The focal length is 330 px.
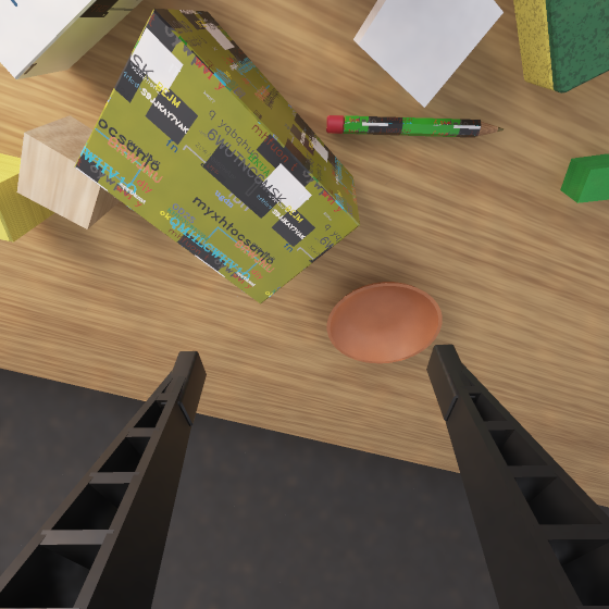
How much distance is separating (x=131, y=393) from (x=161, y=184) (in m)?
0.350

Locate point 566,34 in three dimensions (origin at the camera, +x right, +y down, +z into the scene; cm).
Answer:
(11.5, -11.9, 14.5)

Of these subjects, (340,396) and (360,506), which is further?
(360,506)

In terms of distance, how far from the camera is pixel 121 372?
399 millimetres

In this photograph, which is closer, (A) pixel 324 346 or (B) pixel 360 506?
(A) pixel 324 346

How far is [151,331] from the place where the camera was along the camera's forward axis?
0.347m

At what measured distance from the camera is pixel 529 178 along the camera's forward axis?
223 mm

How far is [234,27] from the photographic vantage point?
181 mm

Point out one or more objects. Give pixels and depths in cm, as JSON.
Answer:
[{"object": "block", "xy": [424, 39], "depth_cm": 14.6}, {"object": "bowl", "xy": [384, 322], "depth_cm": 31.3}, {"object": "cube", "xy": [59, 175], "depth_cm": 19.7}, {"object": "pencil", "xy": [409, 126], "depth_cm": 19.9}, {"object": "box", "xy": [219, 157], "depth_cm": 15.6}]

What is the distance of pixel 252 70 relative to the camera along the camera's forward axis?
0.181m

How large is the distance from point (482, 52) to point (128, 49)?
0.655 ft

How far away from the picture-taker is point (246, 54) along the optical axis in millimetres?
188

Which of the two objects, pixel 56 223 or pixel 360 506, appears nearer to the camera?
pixel 56 223

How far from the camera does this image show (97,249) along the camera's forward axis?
283mm

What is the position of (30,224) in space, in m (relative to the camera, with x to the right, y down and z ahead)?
(-0.198, -0.058, 0.238)

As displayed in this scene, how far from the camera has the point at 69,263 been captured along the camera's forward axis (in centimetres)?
29.4

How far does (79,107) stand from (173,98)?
0.390 feet

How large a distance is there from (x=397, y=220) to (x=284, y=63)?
0.413 feet
